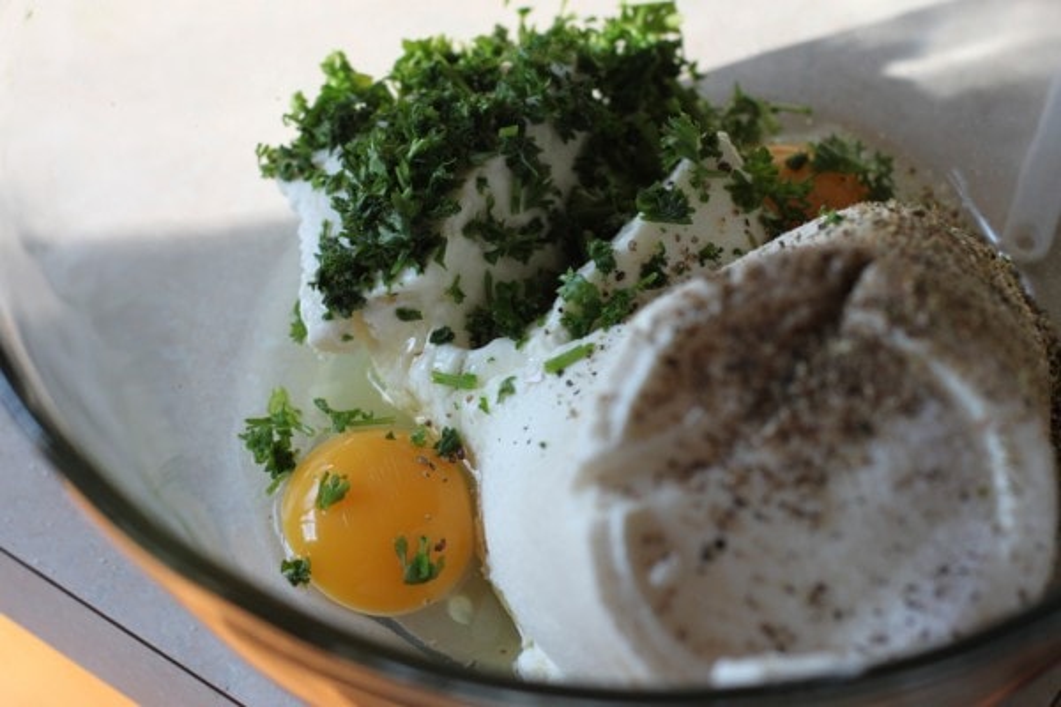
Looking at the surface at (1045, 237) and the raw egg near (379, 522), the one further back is the surface at (1045, 237).
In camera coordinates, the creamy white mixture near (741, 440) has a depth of 28.9cm.
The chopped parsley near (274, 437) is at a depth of 38.1cm.
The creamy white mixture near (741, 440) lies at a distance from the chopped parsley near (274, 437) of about 12.8cm.
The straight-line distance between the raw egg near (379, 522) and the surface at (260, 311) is 8.0cm.
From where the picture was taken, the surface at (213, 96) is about 41.8cm away.
